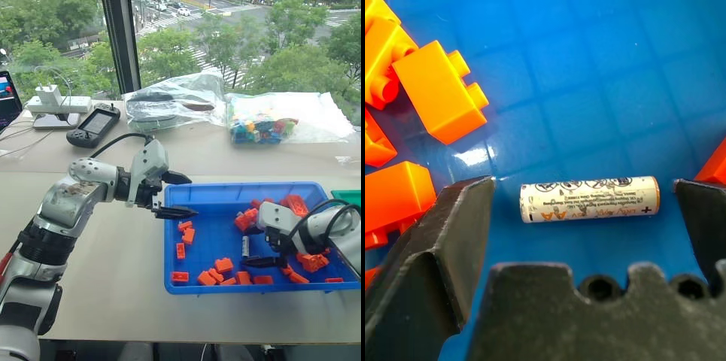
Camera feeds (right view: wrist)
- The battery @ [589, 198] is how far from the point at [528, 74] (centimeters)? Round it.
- Looks like 6 cm.
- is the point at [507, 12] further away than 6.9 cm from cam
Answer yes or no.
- Yes
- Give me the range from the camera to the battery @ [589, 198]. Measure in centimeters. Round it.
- I'd estimate 10 cm.
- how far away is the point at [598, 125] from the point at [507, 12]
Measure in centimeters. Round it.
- That's roughly 6 cm.
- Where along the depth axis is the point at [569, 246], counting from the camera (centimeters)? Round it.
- It's about 11 cm away.
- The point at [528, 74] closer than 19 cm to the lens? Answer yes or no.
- Yes
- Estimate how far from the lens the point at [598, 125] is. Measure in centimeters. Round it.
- I'd say 12 cm.
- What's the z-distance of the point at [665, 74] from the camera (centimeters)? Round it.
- The camera is 12 cm from the point at [665, 74].
